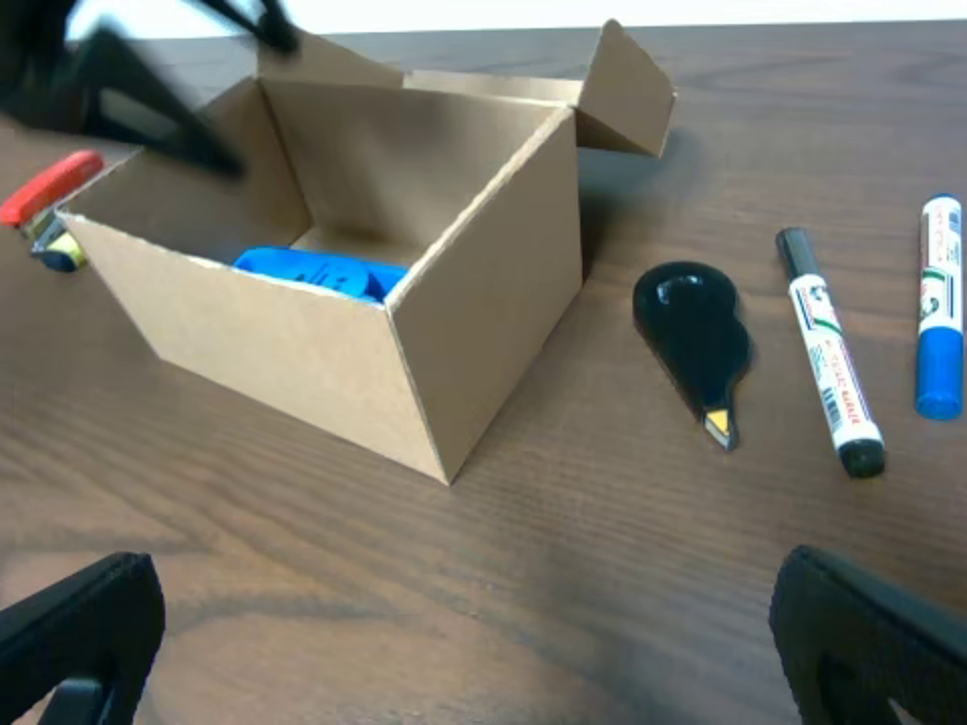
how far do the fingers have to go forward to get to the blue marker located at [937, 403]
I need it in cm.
14.6
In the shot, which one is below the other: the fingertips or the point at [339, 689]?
the point at [339, 689]
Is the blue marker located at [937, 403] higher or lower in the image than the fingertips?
higher
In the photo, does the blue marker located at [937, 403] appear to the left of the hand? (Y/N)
N
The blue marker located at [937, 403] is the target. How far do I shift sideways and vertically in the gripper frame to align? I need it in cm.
18.1 right, then 4.6 down
